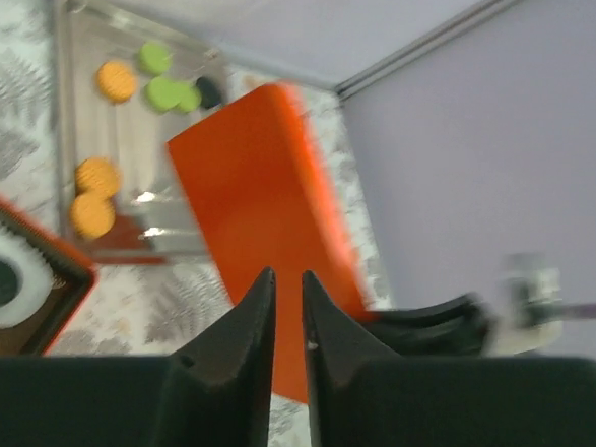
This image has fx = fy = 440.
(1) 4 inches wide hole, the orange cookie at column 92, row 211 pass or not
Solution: yes
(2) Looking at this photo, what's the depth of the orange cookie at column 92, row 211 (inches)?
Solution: Close to 18.5 inches.
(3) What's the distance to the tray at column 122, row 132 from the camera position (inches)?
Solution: That's 21.3 inches.
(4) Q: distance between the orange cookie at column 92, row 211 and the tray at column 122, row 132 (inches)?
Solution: I'd say 4.8 inches.
